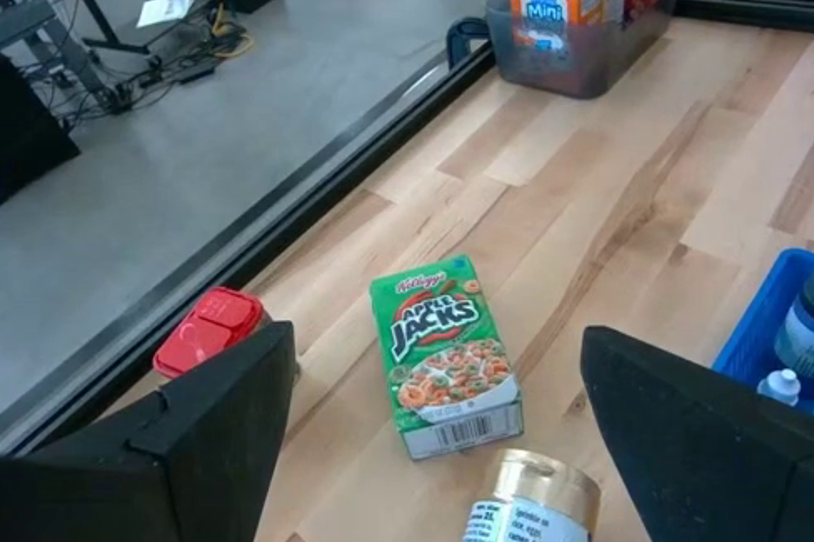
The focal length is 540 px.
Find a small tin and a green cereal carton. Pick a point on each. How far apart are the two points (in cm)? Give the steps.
Small tin: at (539, 507), depth: about 25.2 cm
Green cereal carton: at (449, 377), depth: about 32.6 cm
Gap across the image: about 5.6 cm
Depth gap = 32.6 - 25.2 = 7.4 cm
Distance = sqrt(gap across the image^2 + depth gap^2) = sqrt(5.6^2 + 7.4^2) = 9.3 cm
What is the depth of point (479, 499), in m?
0.27
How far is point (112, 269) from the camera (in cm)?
207.7
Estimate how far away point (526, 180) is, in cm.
48.7
